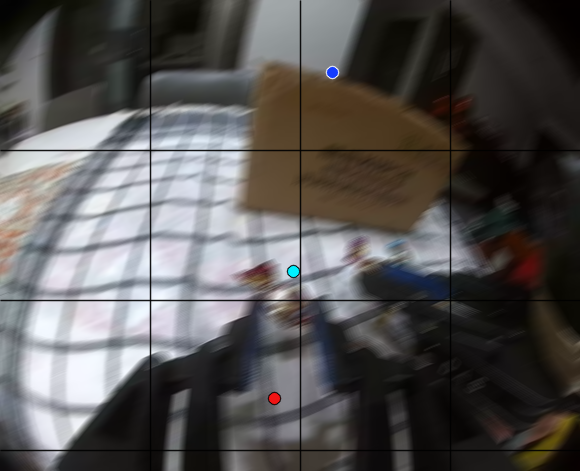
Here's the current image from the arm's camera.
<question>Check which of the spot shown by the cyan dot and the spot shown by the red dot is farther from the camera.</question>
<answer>The spot shown by the cyan dot, I'd say.</answer>
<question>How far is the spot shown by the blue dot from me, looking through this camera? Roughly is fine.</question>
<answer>Around 100 centimeters.</answer>
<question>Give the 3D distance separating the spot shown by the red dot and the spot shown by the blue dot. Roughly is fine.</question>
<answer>Estimated: 146 centimeters.</answer>
